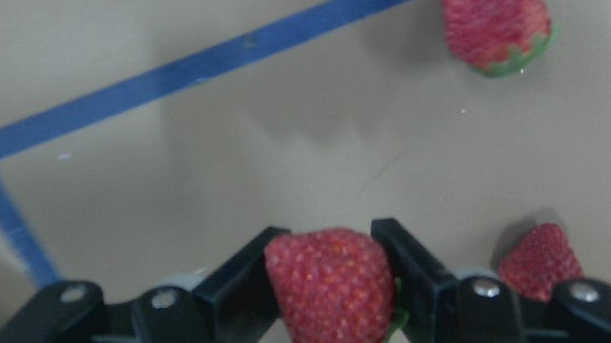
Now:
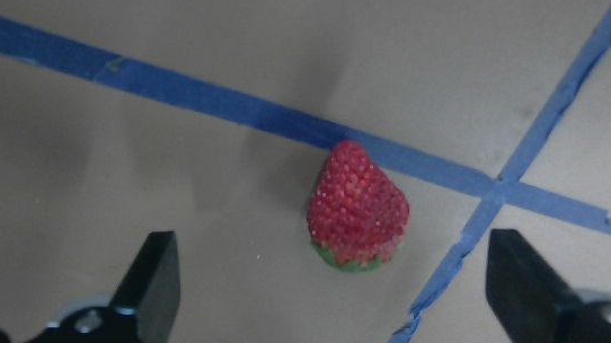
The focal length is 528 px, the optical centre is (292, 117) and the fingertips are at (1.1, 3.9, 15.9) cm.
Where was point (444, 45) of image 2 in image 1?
out of view
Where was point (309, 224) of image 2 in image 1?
[465, 61]
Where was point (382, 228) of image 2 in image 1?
[527, 17]
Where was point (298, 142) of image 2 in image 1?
out of view
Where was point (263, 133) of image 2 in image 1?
[385, 12]
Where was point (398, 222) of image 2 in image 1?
[538, 3]
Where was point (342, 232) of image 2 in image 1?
[494, 46]
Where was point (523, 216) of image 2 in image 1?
out of view
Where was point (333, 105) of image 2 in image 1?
out of view
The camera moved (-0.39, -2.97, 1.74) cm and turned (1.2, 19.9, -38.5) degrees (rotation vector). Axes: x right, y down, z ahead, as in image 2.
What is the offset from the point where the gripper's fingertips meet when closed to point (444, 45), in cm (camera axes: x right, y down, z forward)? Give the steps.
Match in image 1: out of view, so can't triangulate
Depth ≈ 16.0 cm
Right of the camera = (x - centre x) * depth / focal length = (444 - 292) * 16.0 / 528 = 4.6 cm
Down from the camera = (y - centre y) * depth / focal length = (45 - 117) * 16.0 / 528 = -2.2 cm
Offset = (right, down, depth) - fingertips = (4.6, -2.2, 16.0) - (1.1, 3.9, 15.9) = (3.5, -6.1, 0.1) cm
Would the fingertips close on that exact spot? no
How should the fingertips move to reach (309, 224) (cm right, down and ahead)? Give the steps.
Match in image 1: (465, 61)
Lens distortion: small
Corrected for the turn = (465, 61) rotated by (-1.2, -19.9, 38.5) degrees = (282, 130)
Disparity in y = 130 - 224 = -94 px
Pixels from centre = 130 - 117 = 13 px
Depth = (focal length * move down - pixels from centre * move ahead) / disparity = (528 * (-2.97) - 13 * 1.74) / (-94) = (-1568.16 - 22.62) / (-94) = -1590.78 / (-94) = 16.9 cm
Right of the camera = (x - centre x) * depth / focal length = (309 - 292) * 16.9 / 528 = 0.5 cm
Down from the camera = (y - centre y) * depth / focal length = (224 - 117) * 16.9 / 528 = 3.4 cm
Offset = (right, down, depth) - fingertips = (0.5, 3.4, 16.9) - (1.1, 3.9, 15.9) = (-0.6, -0.5, 1.0) cm
Would the fingertips close on that exact spot? maybe
